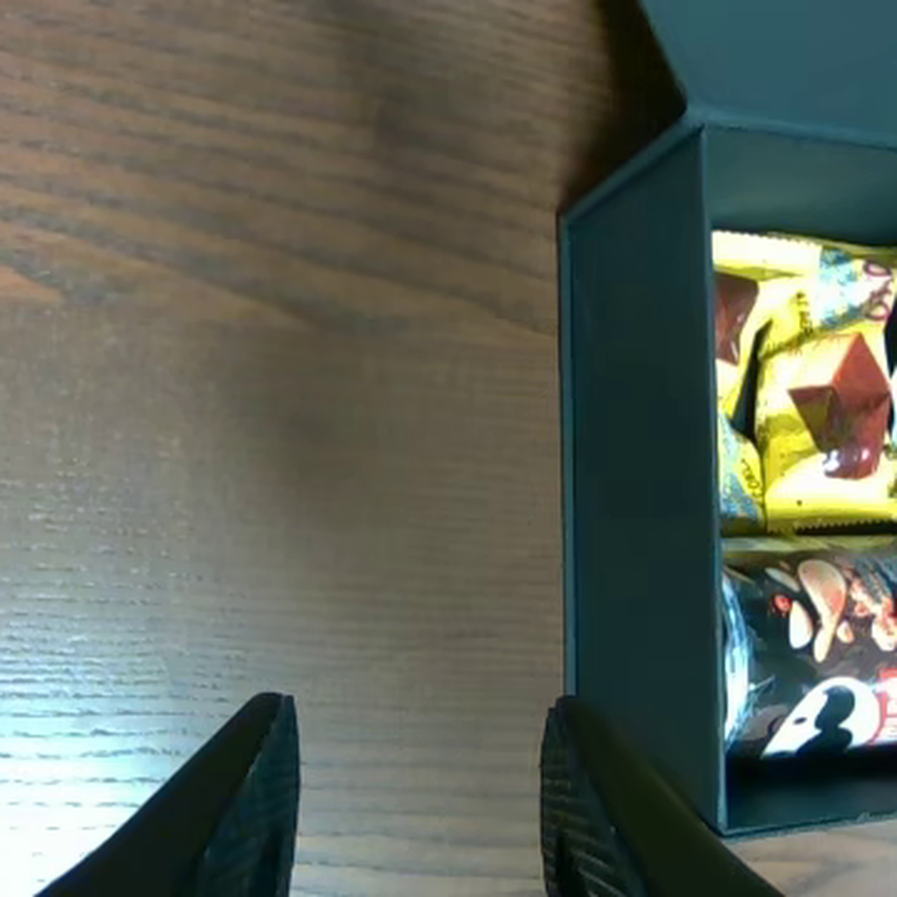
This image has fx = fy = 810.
Prompt: to reach the box at pixel [883, 110] do the jaws go right? Reply YES or NO.
Response: YES.

Prompt: which way to nudge the arm for the snack can at pixel [875, 649], left or right
Response: Right.

Prompt: In which lateral direction, left or right, does the yellow packet at pixel [833, 487] sit relative to the gripper?
Response: Right.

Prompt: How far is the box at pixel [883, 110] from the tool's pointing line, up or down, in the wrist camera image? A rough figure will do.
Response: 59 mm up.

Prompt: The snack can at pixel [875, 649]: how far in front of the fingers, along the direction the hand points? A rough figure will do.
Response: Approx. 102 mm.

